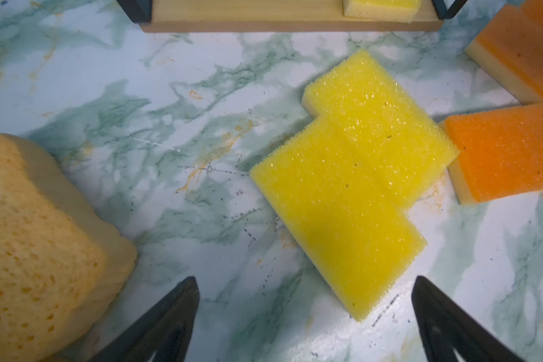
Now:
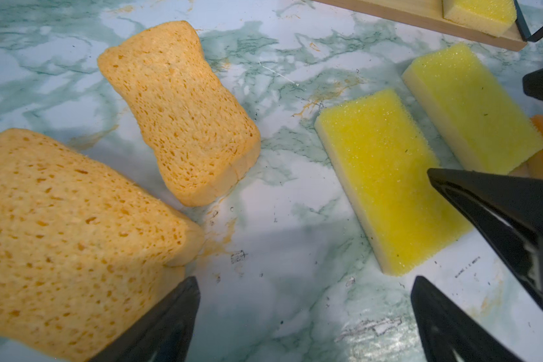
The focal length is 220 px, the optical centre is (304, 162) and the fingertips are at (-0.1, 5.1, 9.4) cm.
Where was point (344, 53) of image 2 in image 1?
[232, 92]
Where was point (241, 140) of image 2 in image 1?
[83, 275]
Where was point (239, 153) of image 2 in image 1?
[82, 292]
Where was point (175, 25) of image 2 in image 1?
out of view
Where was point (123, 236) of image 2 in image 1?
out of view
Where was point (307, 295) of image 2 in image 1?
out of view
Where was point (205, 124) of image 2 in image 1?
[37, 268]
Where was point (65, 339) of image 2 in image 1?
out of view
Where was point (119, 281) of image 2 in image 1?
out of view
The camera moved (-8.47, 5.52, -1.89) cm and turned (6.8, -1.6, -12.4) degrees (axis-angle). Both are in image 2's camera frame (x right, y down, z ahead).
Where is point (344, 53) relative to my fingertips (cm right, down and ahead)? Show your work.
In image 1: (232, 92)
Lens distortion: small
Without the rotation = (232, 92) rotated by (-6.8, 1.6, 12.4) degrees = (254, 108)
Shift in x = 254 - 344 = -90 px
Pixels from centre = 254 - 304 = -50 px
Depth = (focal length * move right - pixels from centre * move ahead) / shift = (220 * (-8.47) - (-50) * (-1.89)) / (-90) = (-1863.4 - 94.5) / (-90) = -1957.9 / (-90) = 21.8 cm
Right of the camera ~ 3.9 cm
Down from the camera ~ -10.1 cm
From the fingertips = (right, down, depth) - fingertips = (3.9, -10.1, 21.8) - (-0.1, 5.1, 9.4) = (4.0, -15.2, 12.4) cm
Between the fingers? no
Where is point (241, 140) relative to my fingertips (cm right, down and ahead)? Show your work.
In image 1: (83, 275)
Lens distortion: small
Without the rotation = (83, 275) rotated by (-6.8, 1.6, 12.4) degrees = (61, 253)
Shift in x = 61 - 241 = -180 px
Pixels from centre = 61 - 304 = -243 px
Depth = (focal length * move right - pixels from centre * move ahead) / shift = (220 * (-8.47) - (-243) * (-1.89)) / (-180) = (-1863.4 - 459.27) / (-180) = -2322.67 / (-180) = 12.9 cm
Right of the camera = (x - centre x) * depth / focal length = (241 - 304) * 12.9 / 220 = -3.7 cm
Down from the camera = (y - centre y) * depth / focal length = (140 - 162) * 12.9 / 220 = -1.3 cm
From the fingertips = (right, down, depth) - fingertips = (-3.7, -1.3, 12.9) - (-0.1, 5.1, 9.4) = (-3.6, -6.4, 3.5) cm
Between the fingers? no
